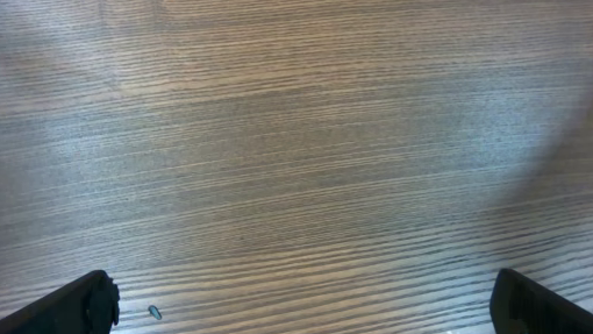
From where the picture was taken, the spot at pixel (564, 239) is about 13 inches away.
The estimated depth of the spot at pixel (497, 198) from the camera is 13 inches.
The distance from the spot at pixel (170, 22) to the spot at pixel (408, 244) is 10 inches.
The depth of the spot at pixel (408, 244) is 12 inches.
